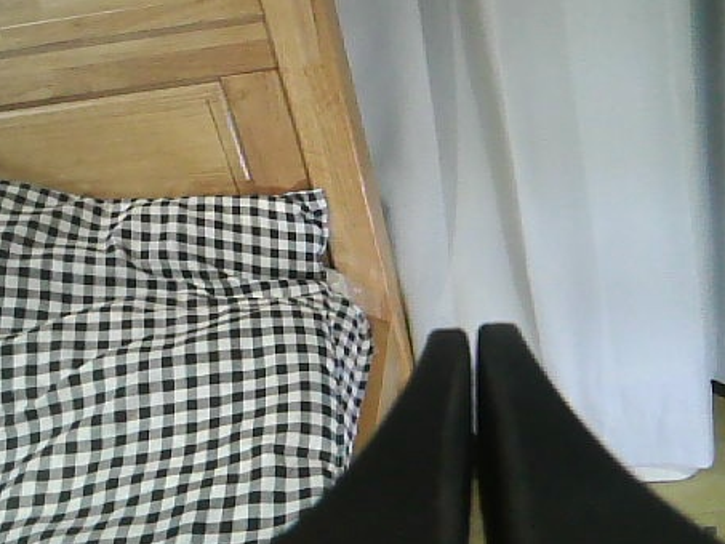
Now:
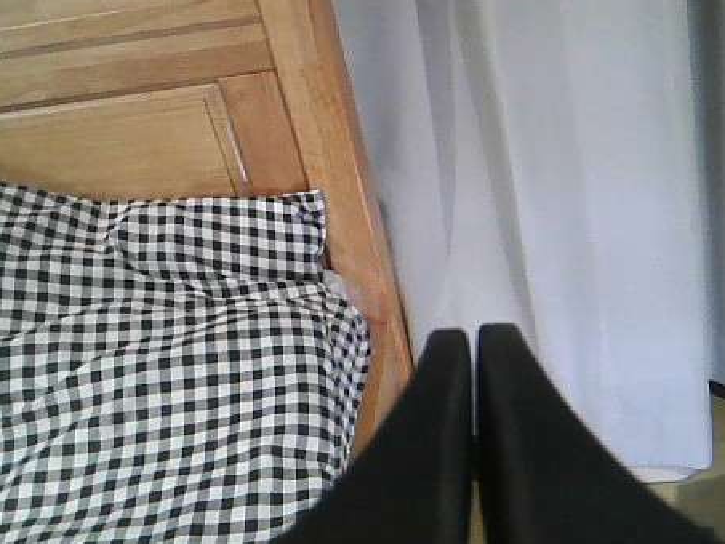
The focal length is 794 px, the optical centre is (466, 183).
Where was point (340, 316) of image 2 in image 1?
[342, 314]
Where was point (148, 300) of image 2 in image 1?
[150, 298]
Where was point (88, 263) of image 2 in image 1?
[91, 261]
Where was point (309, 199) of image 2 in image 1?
[312, 198]
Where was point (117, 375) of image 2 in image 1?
[119, 373]
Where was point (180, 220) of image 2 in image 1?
[182, 218]
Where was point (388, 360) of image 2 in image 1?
[389, 359]
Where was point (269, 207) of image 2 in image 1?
[271, 206]
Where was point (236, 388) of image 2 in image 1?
[238, 386]
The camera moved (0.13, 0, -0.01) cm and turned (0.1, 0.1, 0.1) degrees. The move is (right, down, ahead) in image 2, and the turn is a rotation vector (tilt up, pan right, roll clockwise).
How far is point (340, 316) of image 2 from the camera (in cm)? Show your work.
In image 1: (342, 314)
Lens distortion: small
With the camera's turn undone = (342, 314) rotated by (-0.1, -0.1, -0.1) degrees = (341, 316)
Disparity in x = 341 − 340 = 1 px, too small to triangulate
Estimated depth ≈ 87.4 cm
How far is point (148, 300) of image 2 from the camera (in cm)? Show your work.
In image 1: (150, 298)
Lens distortion: small
With the camera's turn undone = (150, 298) rotated by (-0.1, -0.1, -0.1) degrees = (149, 300)
Disparity in x = 149 − 148 = 1 px, too small to triangulate
Estimated depth ≈ 82.3 cm
